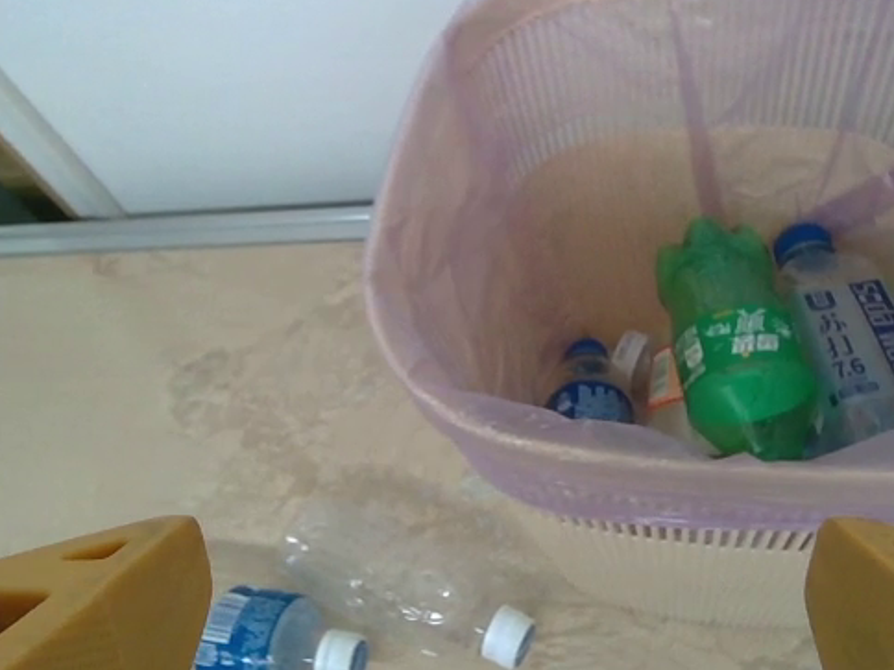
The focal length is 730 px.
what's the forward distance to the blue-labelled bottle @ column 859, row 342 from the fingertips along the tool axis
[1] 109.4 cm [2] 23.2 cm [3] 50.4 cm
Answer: 2
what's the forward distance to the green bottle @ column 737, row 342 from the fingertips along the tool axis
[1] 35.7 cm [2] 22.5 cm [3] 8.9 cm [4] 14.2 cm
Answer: 2
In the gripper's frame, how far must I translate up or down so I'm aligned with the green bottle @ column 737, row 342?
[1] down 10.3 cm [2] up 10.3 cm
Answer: 1
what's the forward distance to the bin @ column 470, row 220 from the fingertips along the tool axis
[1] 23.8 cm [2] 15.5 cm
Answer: 1
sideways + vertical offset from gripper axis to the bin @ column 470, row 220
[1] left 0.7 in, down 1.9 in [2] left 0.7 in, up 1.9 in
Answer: 1
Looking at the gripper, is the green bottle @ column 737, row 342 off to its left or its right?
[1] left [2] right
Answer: 2
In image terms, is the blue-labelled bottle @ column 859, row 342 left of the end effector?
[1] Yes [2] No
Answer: 2
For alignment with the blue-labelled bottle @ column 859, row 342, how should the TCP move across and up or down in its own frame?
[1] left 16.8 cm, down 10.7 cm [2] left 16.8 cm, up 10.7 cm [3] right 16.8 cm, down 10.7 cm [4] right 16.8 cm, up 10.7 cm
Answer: 3
